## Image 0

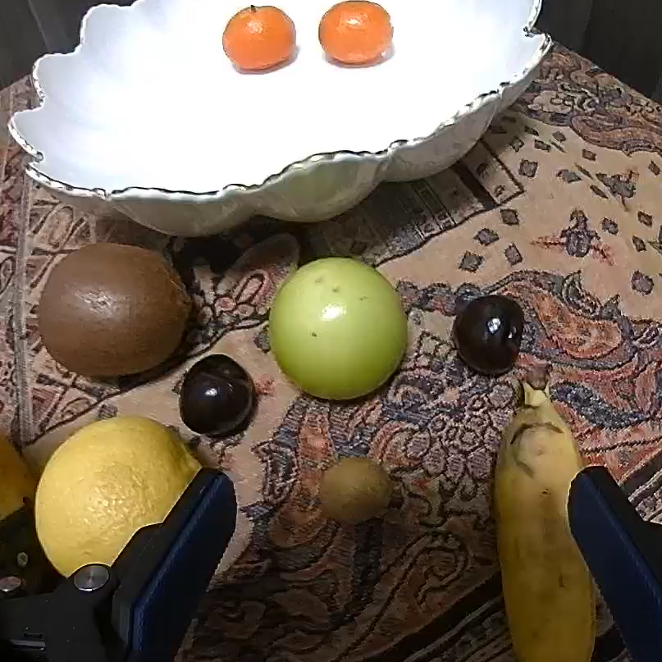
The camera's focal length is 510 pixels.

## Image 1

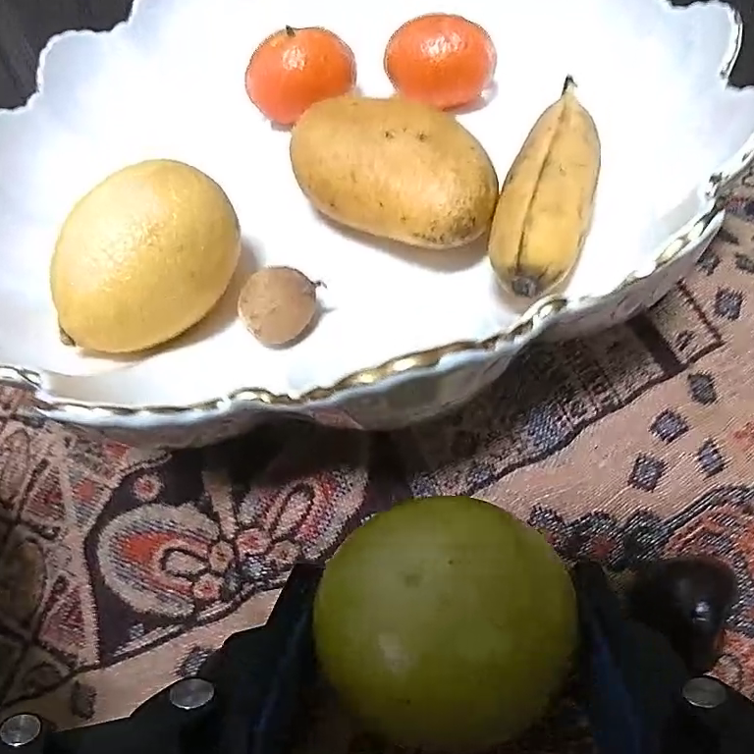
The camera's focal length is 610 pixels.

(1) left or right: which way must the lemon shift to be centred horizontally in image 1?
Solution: right
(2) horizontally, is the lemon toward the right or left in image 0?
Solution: left
